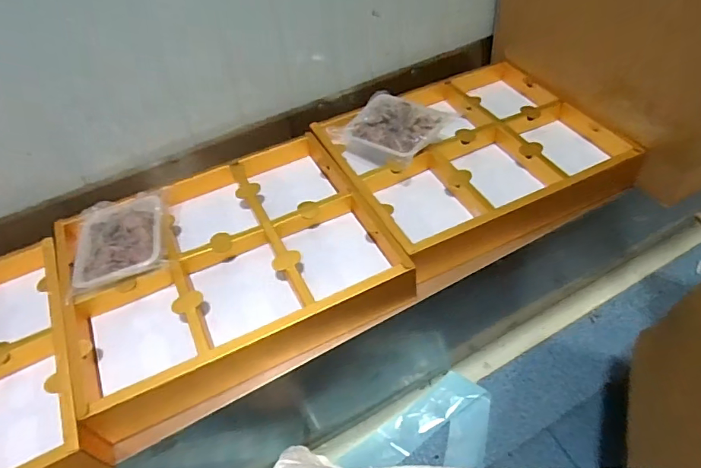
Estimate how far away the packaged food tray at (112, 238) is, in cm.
70.8
